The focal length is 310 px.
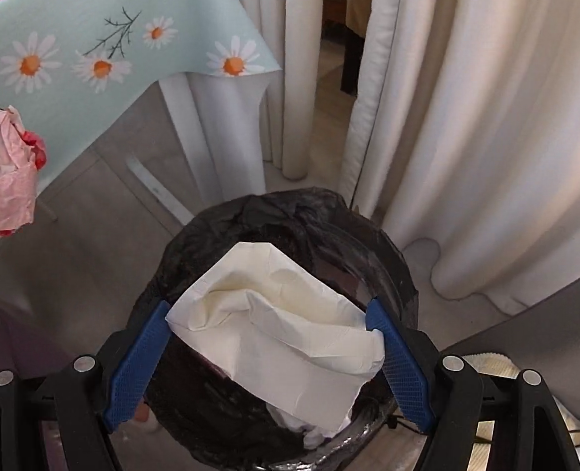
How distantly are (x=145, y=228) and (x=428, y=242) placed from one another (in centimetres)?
85.0

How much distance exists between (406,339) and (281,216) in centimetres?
21.7

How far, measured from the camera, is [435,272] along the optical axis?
790mm

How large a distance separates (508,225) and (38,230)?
1384 mm

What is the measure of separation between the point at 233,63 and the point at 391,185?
1.727 feet

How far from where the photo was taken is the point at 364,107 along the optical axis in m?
0.59

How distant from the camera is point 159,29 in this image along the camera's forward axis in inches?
9.52

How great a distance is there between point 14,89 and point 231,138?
284 millimetres

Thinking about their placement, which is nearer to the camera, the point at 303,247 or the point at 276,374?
the point at 276,374

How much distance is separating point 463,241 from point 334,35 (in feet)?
4.64

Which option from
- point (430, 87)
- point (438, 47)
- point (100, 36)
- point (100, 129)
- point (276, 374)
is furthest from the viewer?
point (430, 87)

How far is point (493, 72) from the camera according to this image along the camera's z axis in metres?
0.35

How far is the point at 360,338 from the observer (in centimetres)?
9.8

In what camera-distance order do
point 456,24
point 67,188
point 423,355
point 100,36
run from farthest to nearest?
point 67,188 > point 456,24 > point 100,36 > point 423,355

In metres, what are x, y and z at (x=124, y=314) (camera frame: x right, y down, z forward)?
(-0.437, 0.216, 0.714)

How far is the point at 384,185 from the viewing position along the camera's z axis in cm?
72.6

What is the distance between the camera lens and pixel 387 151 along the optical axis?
598mm

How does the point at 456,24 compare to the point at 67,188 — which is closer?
the point at 456,24

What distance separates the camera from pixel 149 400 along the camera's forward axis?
21.7 cm

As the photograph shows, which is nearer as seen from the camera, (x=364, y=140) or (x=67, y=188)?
(x=364, y=140)

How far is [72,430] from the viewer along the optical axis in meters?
0.04

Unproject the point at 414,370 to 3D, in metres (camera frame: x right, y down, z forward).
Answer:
(0.035, 0.037, 0.074)

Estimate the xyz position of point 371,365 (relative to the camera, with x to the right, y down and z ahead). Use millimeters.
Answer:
(28, 43, 93)
